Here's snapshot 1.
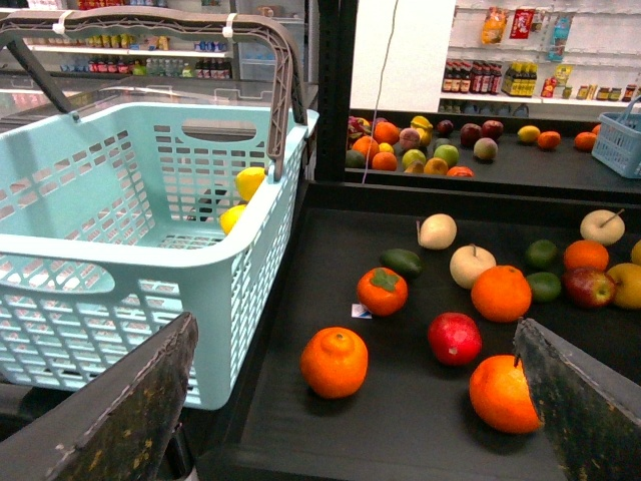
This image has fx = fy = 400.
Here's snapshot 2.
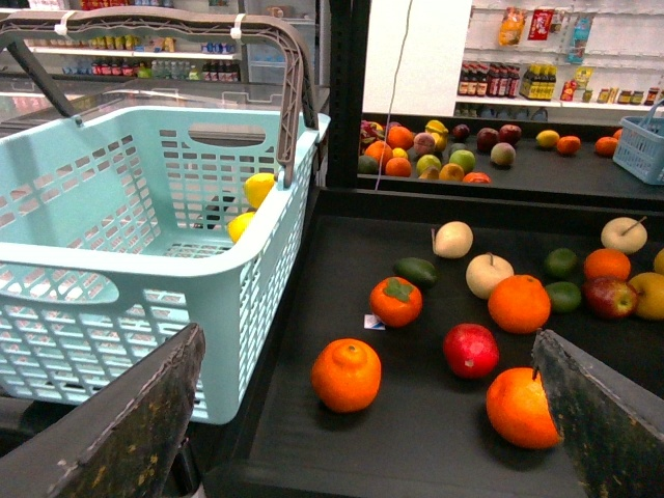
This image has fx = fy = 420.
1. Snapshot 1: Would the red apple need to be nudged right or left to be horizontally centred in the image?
left
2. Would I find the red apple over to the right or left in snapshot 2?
right
